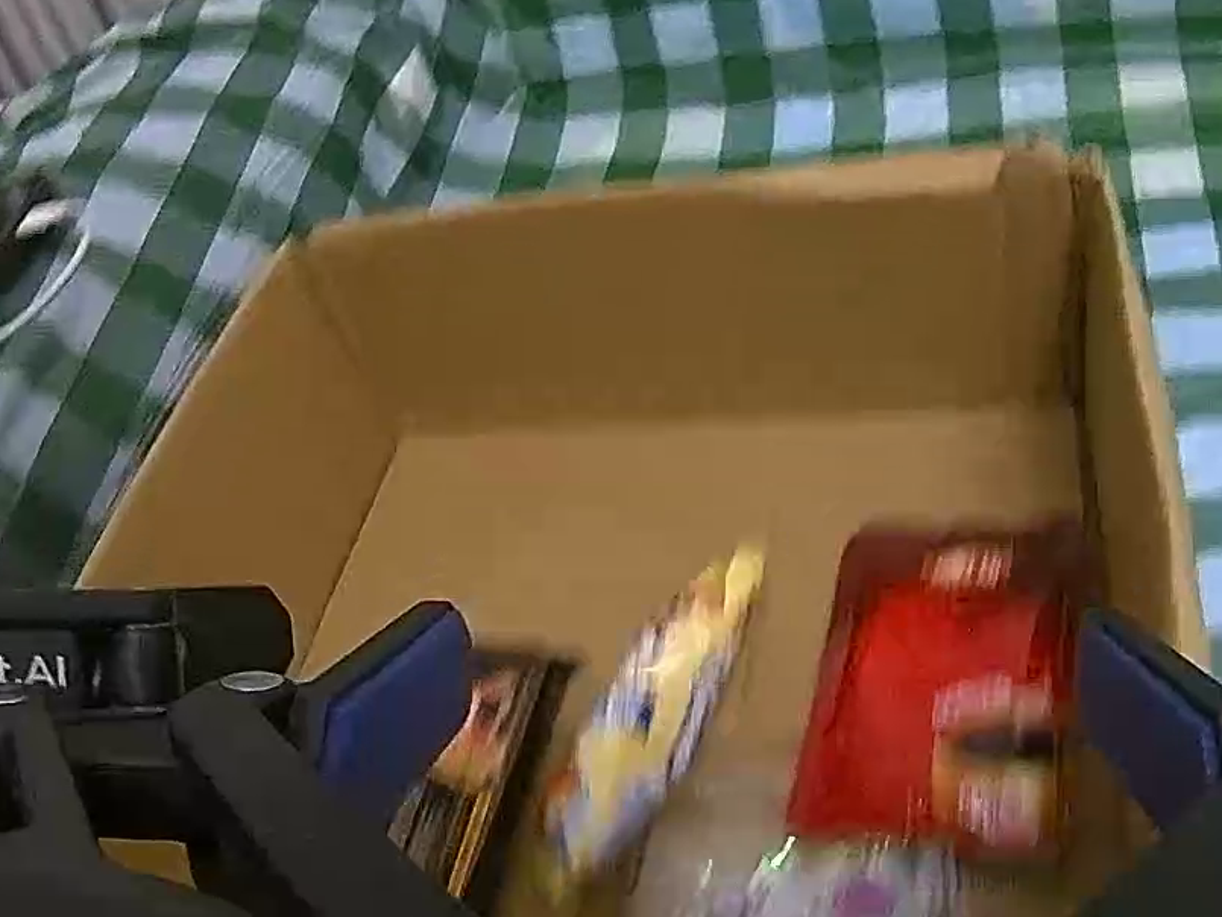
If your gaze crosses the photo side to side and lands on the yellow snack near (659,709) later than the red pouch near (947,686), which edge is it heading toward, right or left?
left

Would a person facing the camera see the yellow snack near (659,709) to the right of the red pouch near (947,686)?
yes

